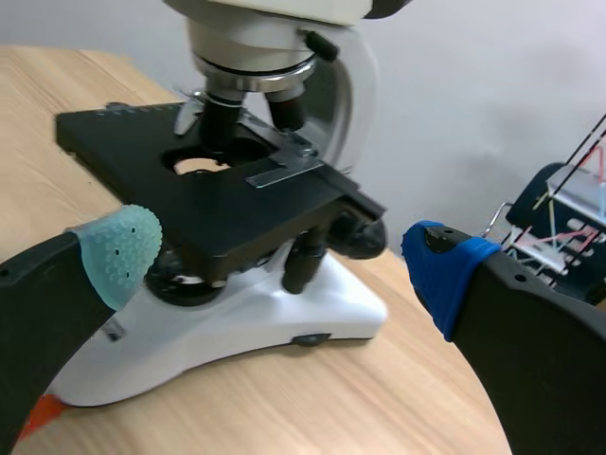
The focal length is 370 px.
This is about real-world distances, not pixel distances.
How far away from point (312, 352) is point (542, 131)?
1175 mm

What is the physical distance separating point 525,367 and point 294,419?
0.278 meters

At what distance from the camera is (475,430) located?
0.365 meters

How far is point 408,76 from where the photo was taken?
1.220m

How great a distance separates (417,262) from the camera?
0.117m

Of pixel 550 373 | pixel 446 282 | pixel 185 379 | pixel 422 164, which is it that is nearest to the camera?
pixel 550 373

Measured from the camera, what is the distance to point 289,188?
0.754ft

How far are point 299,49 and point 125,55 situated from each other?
4.050 ft

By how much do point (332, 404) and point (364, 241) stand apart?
155 mm

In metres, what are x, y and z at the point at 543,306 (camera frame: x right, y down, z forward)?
(0.046, 0.016, 0.071)

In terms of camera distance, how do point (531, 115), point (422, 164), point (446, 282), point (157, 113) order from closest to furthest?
point (446, 282) → point (157, 113) → point (531, 115) → point (422, 164)

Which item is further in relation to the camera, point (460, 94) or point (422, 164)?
point (422, 164)

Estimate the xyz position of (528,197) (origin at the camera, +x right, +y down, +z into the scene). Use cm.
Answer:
(66.5, -8.4, 111.2)

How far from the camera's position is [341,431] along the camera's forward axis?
0.319 meters

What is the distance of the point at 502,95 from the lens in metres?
1.162

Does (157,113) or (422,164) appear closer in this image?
(157,113)

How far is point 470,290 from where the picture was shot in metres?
0.095

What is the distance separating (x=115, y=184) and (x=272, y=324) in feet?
0.599

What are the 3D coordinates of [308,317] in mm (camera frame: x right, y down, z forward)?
(-1, 84, 341)

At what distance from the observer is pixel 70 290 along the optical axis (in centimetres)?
8.8

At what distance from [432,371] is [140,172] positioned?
0.361 metres

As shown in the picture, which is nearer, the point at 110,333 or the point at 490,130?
the point at 110,333

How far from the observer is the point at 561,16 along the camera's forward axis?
102.7 centimetres
